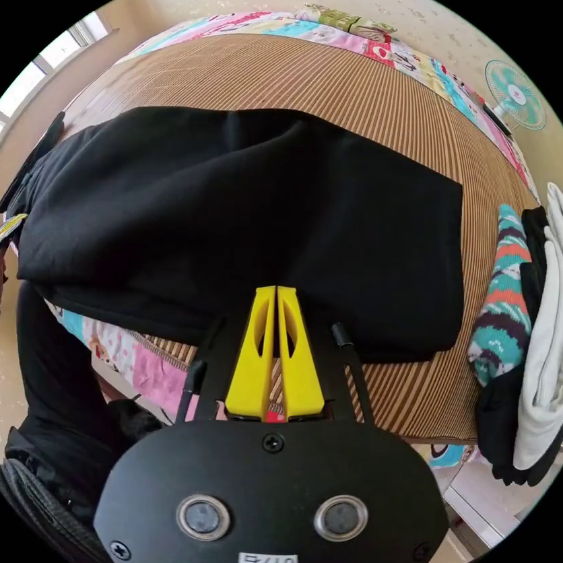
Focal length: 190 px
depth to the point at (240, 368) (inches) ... 2.7
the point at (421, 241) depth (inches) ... 6.1
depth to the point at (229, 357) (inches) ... 2.9
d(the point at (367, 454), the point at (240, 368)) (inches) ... 2.2
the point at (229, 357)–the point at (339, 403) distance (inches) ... 1.9
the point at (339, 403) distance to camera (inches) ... 2.3
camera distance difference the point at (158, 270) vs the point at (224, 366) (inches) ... 2.7
